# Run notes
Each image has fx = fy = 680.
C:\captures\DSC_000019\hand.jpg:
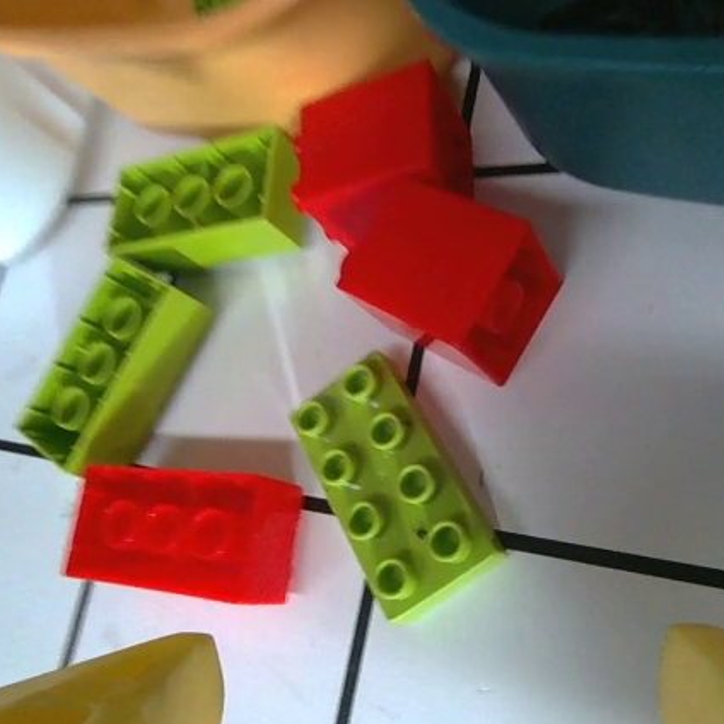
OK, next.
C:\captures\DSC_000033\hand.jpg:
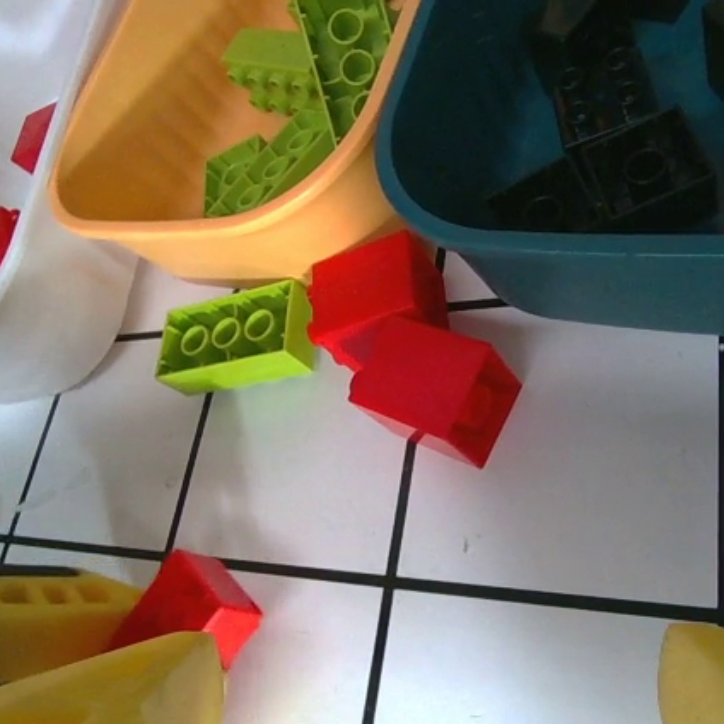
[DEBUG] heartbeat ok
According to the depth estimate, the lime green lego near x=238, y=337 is 25.9cm from the camera.
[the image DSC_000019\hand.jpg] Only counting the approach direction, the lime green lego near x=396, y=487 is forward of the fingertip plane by 6.9cm.
